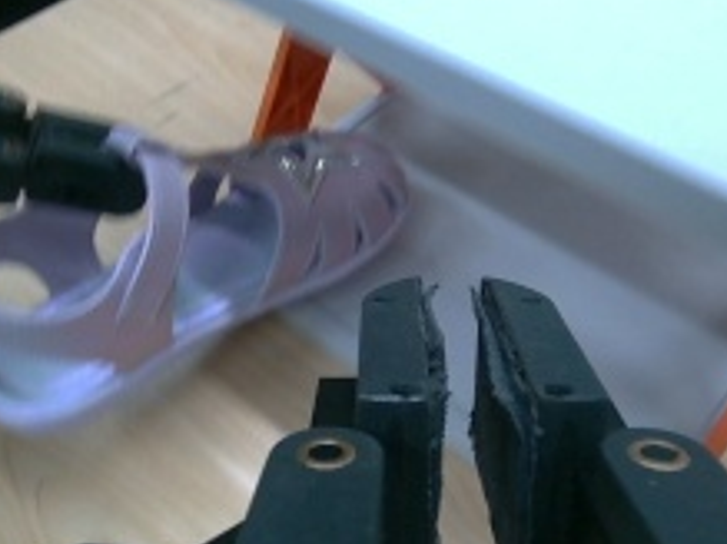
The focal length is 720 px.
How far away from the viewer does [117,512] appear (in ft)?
0.888

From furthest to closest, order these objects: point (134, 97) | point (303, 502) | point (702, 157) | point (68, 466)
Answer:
point (134, 97) > point (68, 466) > point (702, 157) > point (303, 502)

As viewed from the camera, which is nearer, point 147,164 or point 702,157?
point 702,157

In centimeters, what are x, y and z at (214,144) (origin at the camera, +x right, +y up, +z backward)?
(-8.2, 7.0, -40.3)

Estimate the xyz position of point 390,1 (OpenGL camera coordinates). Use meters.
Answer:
(0.006, 0.061, -0.165)

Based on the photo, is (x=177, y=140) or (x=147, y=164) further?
(x=177, y=140)

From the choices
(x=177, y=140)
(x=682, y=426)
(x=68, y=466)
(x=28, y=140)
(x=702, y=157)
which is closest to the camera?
(x=702, y=157)

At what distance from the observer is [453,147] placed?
36.9cm

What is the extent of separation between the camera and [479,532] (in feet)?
0.829

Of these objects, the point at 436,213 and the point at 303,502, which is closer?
the point at 303,502

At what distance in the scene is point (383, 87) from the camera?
398 millimetres

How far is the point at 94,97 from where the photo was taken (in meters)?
0.440

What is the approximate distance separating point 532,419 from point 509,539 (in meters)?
0.015

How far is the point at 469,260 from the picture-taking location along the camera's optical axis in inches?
12.69

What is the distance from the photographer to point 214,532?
262mm

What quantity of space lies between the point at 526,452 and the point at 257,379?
0.781 ft

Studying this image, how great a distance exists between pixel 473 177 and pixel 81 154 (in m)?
0.189

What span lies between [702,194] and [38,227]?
8.36 inches

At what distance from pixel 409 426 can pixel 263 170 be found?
0.659 feet

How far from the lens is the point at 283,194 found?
0.865 feet

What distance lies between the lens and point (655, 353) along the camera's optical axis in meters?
0.283

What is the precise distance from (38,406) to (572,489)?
8.10 inches

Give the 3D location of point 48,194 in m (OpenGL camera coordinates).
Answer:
(-0.099, 0.024, -0.232)
